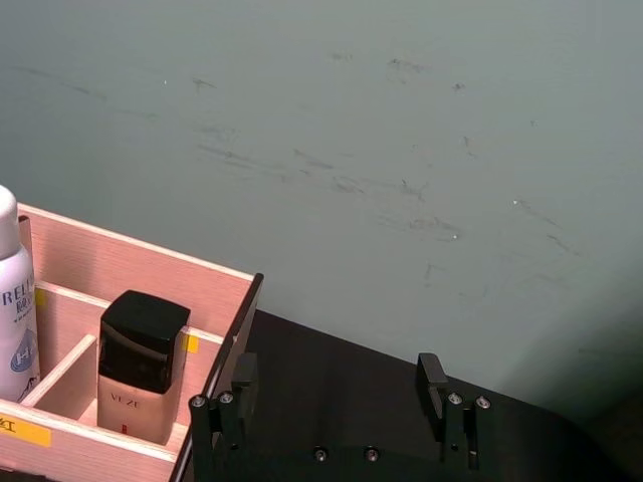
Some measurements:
Input: What depth would a depth sensor at the camera report for the spot at [182, 132]?
1. 17.9 centimetres
2. 39.2 centimetres
Output: 2
Input: Of the spot at [586, 35] and the spot at [495, 185], which has the smaller depth?
1. the spot at [586, 35]
2. the spot at [495, 185]
Output: 1
Input: The spot at [267, 269] to the spot at [495, 185], how far?
1. 54.1 centimetres
2. 11.5 centimetres
3. 24.9 centimetres
Output: 3
Input: How far is the spot at [219, 110] from me, looking through this camera?
1. 37.6 centimetres
2. 102.9 centimetres
3. 62.2 centimetres
4. 22.7 centimetres
Output: 1
Input: Is the spot at [307, 317] out past 70 centimetres from the camera?
1. No
2. Yes
Output: 1
Input: Depth of the spot at [449, 44] from the viewer?
1. 69.7 centimetres
2. 31.9 centimetres
Output: 2
Input: i need the depth for the spot at [267, 269]
1. 44.4 centimetres
2. 125.2 centimetres
3. 74.6 centimetres
Output: 1
